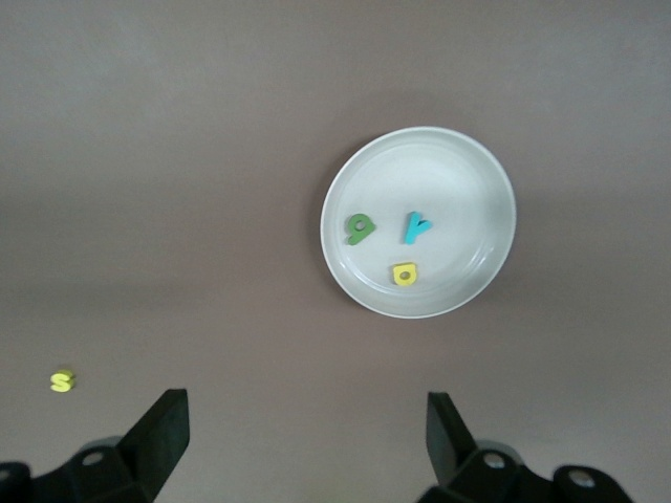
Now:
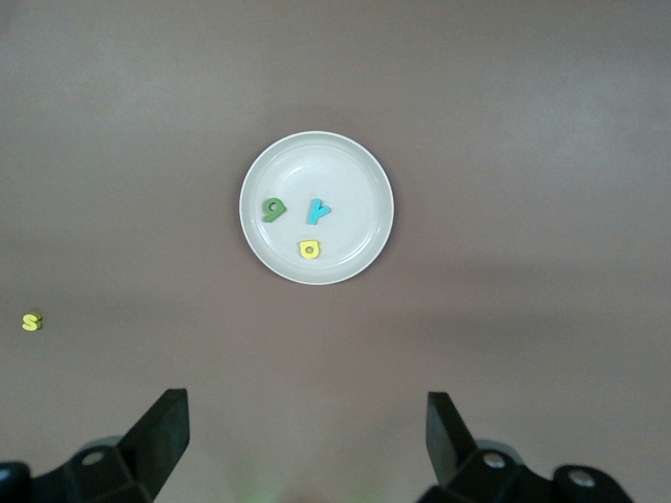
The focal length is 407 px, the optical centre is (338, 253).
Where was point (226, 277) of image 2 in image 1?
[301, 313]
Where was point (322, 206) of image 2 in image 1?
[422, 222]
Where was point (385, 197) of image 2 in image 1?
[503, 206]
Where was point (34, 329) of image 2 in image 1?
[66, 390]
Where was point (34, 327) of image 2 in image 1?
[65, 387]
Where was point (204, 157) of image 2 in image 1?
[268, 167]
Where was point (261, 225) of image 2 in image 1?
[344, 248]
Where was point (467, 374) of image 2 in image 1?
[587, 405]
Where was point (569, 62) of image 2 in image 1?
out of view
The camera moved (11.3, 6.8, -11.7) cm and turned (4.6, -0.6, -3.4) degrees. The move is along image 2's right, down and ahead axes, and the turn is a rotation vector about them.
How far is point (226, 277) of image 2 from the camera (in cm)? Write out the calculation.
Same point in image 1: (301, 313)
Lens distortion: small
Without the rotation = (301, 313) rotated by (-4.6, 0.6, 3.4) degrees = (300, 345)
Disparity in x = 300 − 226 = 74 px
Pixels from centre = 300 − 338 = -38 px
Depth = (focal length × move right − pixels from centre × move ahead) / disparity = (407 × 11.3 − (-38) × (-11.7)) / 74 = (4599.1 − 444.6) / 74 = 4154.5 / 74 = 56.1 cm
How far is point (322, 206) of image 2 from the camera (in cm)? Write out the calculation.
Same point in image 1: (422, 222)
Lens distortion: small
Without the rotation = (422, 222) rotated by (-4.6, 0.6, 3.4) degrees = (427, 260)
Disparity in x = 427 − 322 = 105 px
Pixels from centre = 427 − 338 = 89 px
Depth = (focal length × move right − pixels from centre × move ahead) / disparity = (407 × 11.3 − 89 × (-11.7)) / 105 = (4599.1 − (-1041.3)) / 105 = 5640.4 / 105 = 53.7 cm
